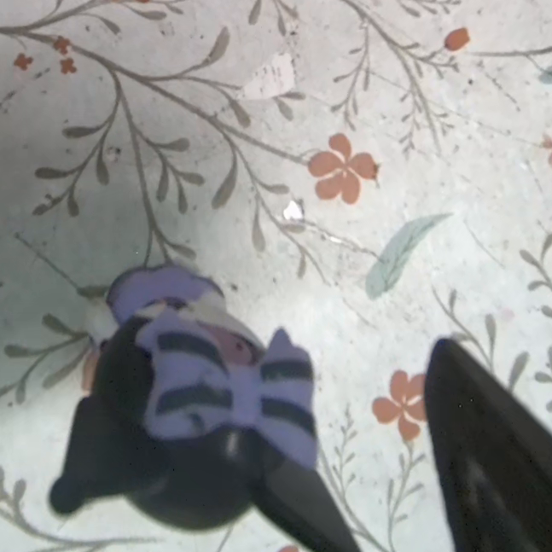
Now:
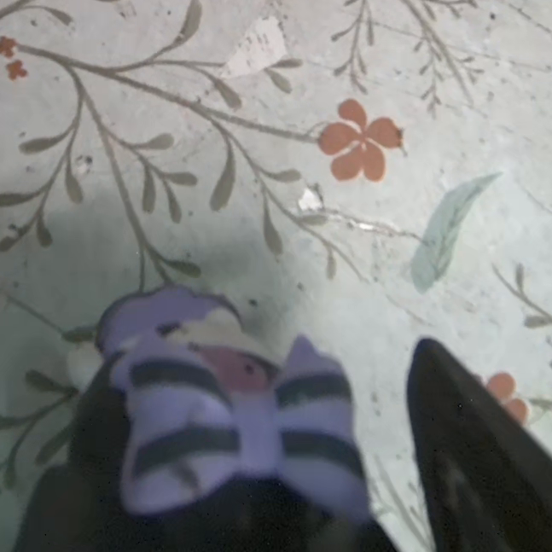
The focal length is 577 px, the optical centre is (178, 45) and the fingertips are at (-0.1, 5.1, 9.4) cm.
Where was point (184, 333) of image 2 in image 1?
[190, 310]
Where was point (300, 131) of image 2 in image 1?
[295, 154]
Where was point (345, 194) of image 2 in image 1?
[323, 210]
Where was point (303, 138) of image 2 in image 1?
[296, 160]
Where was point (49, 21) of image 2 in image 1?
[100, 29]
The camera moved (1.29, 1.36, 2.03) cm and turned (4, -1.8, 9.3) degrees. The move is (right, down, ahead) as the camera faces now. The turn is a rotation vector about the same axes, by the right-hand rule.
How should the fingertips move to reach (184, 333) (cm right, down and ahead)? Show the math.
Same point in image 1: (190, 310)
Lens distortion: small
Without the rotation = (190, 310) rotated by (-4, 1.8, -9.3) degrees = (256, 354)
Parallax in x = 256 - 184 = 72 px
Pixels from centre = 256 - 178 = 78 px
Depth = (focal length * move right - pixels from centre * move ahead) / parallax = (577 * 1.29 - 78 * 2.03) / 72 = (744.33 - 158.34) / 72 = 585.99 / 72 = 8.1 cm
Right of the camera ~ 0.1 cm
Down from the camera ~ 3.8 cm
From the fingertips = (right, down, depth) - fingertips = (0.1, 3.8, 8.1) - (-0.1, 5.1, 9.4) = (0.2, -1.3, -1.3) cm
If I closed now, would that point be between the fingertips? maybe
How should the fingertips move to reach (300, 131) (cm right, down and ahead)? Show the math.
Same point in image 1: (295, 154)
Lens distortion: small, but non-square pixels can throw off triangulation
Estimated depth ~ 12.8 cm
Right of the camera = (x - centre x) * depth / focal length = (300 - 178) * 12.8 / 577 = 2.7 cm
Down from the camera = (y - centre y) * depth / focal length = (131 - 45) * 12.8 / 577 = 1.9 cm
From the fingertips = (right, down, depth) - fingertips = (2.7, 1.9, 12.8) - (-0.1, 5.1, 9.4) = (2.8, -3.2, 3.4) cm
If I closed now, would that point be between the fingertips? no
